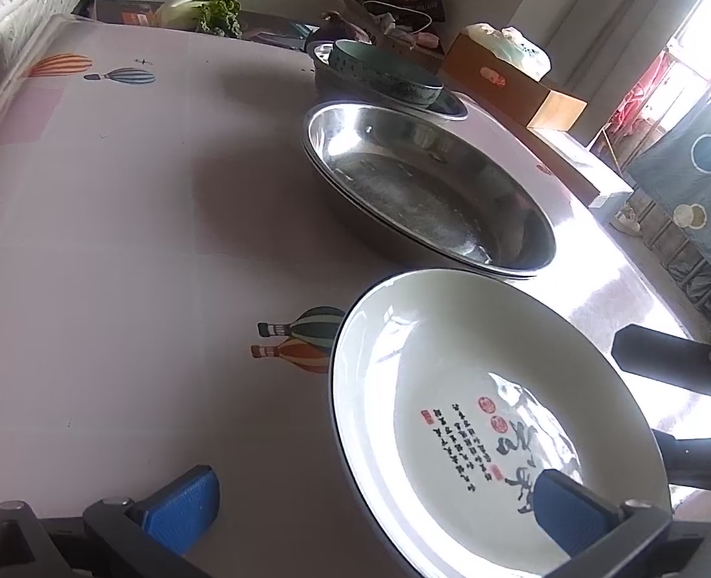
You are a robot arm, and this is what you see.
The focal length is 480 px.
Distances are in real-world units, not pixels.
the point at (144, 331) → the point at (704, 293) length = 103.4 inches
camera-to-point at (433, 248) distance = 9.9 inches
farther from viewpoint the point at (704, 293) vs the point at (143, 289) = the point at (704, 293)
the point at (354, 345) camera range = 7.4 inches
